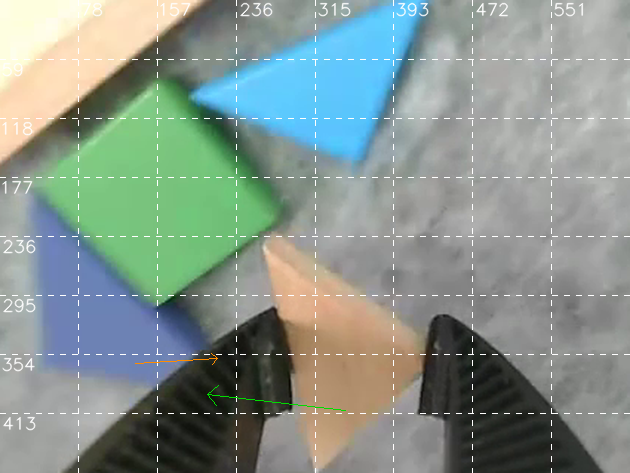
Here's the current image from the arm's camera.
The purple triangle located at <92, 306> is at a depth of sixteen centimetres.
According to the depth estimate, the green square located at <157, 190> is fourteen centimetres from the camera.
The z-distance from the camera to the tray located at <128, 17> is thirteen centimetres.
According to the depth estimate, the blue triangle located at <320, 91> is thirteen centimetres from the camera.
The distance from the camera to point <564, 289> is sixteen centimetres.
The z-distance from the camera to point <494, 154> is fourteen centimetres.
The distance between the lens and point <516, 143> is fourteen centimetres.
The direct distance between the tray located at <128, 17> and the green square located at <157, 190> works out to four centimetres.
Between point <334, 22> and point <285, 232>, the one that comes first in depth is point <334, 22>.
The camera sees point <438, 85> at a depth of fourteen centimetres.
